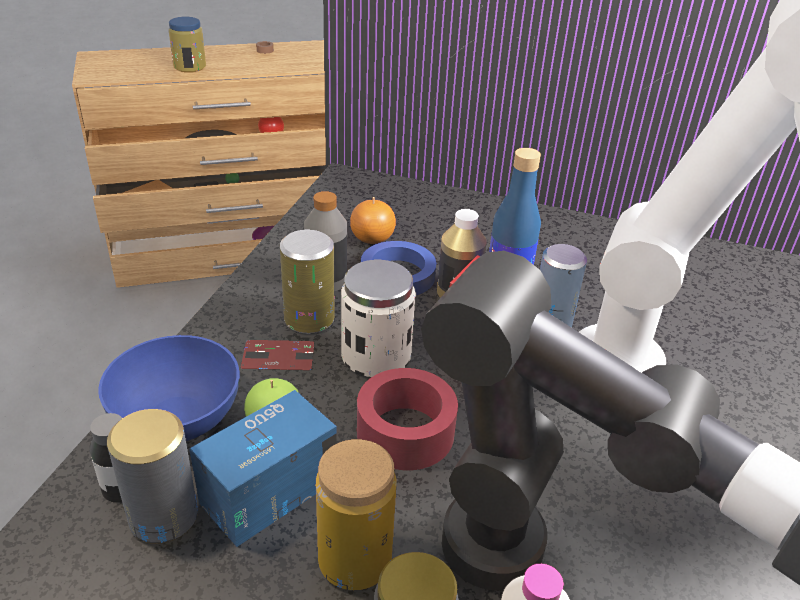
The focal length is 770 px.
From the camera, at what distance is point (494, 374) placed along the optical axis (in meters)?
0.58

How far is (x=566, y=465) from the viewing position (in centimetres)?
84.2

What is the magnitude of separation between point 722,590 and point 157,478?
1.748ft

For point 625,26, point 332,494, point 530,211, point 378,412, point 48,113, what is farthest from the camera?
point 48,113

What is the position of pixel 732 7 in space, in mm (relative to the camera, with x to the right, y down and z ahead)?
(447, -393, 1040)

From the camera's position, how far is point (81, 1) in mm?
4317

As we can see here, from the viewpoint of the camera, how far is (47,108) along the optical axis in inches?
125.22

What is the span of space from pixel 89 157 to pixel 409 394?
4.610 feet

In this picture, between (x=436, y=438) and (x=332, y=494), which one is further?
(x=436, y=438)

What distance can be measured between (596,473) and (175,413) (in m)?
0.47

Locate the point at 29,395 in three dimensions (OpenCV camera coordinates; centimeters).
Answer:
(-89.8, 23.2, 187.5)

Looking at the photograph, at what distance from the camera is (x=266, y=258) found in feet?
3.72

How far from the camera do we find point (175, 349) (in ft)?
2.95

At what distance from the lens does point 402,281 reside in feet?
2.93

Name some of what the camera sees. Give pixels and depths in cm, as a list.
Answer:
- card (278, 355): 96.3 cm
- bottle (459, 247): 101.2 cm

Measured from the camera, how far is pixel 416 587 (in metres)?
0.60

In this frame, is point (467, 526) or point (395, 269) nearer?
point (467, 526)

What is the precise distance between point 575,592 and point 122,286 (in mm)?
1811
